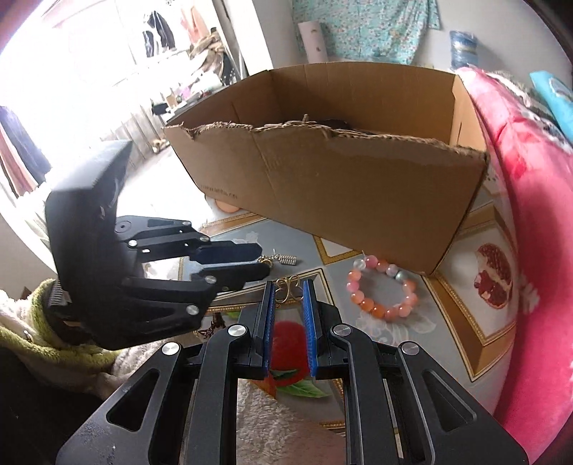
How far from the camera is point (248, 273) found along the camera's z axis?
0.167m

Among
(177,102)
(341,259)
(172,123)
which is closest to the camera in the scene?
(341,259)

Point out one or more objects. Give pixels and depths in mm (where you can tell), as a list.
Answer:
- pink bead bracelet [384, 289]
- table [462, 314]: 123 mm
- small gold clasp [288, 284]: 181 mm
- cardboard box [340, 186]: 134 mm

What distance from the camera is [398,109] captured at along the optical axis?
24.6cm

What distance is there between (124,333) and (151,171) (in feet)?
7.032

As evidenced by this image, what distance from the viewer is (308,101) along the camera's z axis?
12.51 inches

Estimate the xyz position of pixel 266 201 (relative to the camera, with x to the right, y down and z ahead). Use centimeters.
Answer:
(-2.5, -3.2, 20.5)

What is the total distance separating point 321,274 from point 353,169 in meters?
0.095

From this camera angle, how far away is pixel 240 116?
0.292 m

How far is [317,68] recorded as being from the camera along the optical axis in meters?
0.262

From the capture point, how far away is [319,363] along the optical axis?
6.9 cm

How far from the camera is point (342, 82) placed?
26.2 centimetres

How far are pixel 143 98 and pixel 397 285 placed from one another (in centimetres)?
278.0

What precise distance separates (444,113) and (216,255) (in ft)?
1.047

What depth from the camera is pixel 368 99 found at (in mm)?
261

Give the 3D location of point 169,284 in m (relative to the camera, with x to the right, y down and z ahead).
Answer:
(-0.079, 0.032, 0.124)

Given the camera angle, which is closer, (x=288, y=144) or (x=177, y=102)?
(x=288, y=144)

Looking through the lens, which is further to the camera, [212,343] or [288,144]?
[288,144]
